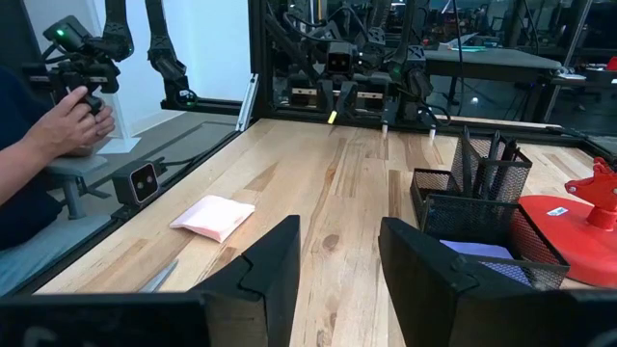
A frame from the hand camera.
Input: Need depth of pixel x=504, y=183 from the camera. I need it in metres. Use a full sentence.
Output: Relative to the camera, pixel x=504, y=183 sits at a depth of 0.346 meters.
Input: Need depth of pixel x=328, y=89 from the camera. I need it in metres. Use a full sentence.
Output: Pixel x=328, y=89 is at a depth of 0.563 meters.
Input: How much farther than pixel x=489, y=143 is pixel x=246, y=127 from the camera in metres? Use a full sentence.
Output: Pixel x=246, y=127 sits deeper in the scene than pixel x=489, y=143, by 0.304 meters.
Input: distance camera pixel x=344, y=34
I need it in metres. Use a full sentence.
Output: From the lens, pixel x=344, y=34 is about 0.625 meters away.
Input: Let me check the distance from pixel x=344, y=34 to pixel x=480, y=241. I need it in metres. Use a full sentence.
Output: Between pixel x=344, y=34 and pixel x=480, y=241, the distance is 0.463 meters.
Input: How far does the camera sit from pixel x=140, y=123 in metres? Use a full sentence.
Output: Pixel x=140, y=123 is at a depth of 2.833 meters.
